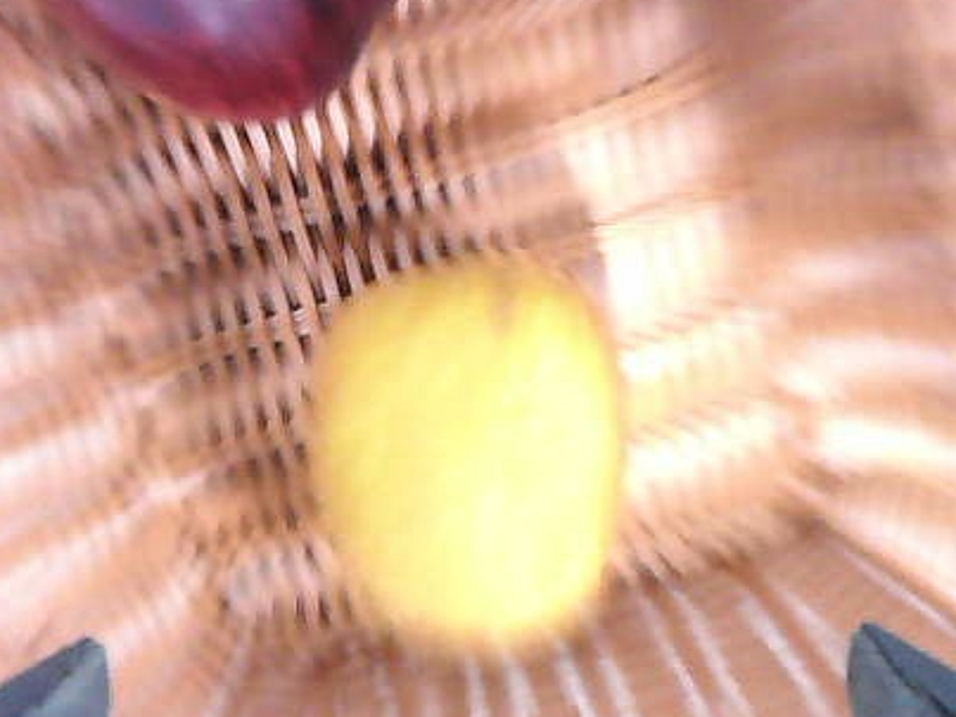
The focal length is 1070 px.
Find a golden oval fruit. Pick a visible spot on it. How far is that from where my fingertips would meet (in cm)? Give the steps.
Where the fingertips would meet: pixel (491, 661), depth ≈ 12.3 cm
Golden oval fruit: pixel (466, 452), depth ≈ 17.8 cm
Forward = object depth - fingertip depth = 17.8 - 12.3 = 5.5 cm
Right of the fingertips ≈ -0.4 cm
Down from the fingertips ≈ -2.1 cm
Straight-line distance = sqrt(forward^2 + right^2 + down^2) = sqrt(5.5^2 + (-0.4)^2 + (-2.1)^2) = 5.9 cm
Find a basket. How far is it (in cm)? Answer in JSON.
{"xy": [821, 309], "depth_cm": 20.0}
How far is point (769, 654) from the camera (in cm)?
20.5
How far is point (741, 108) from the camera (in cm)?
20.1
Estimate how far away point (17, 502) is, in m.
0.199
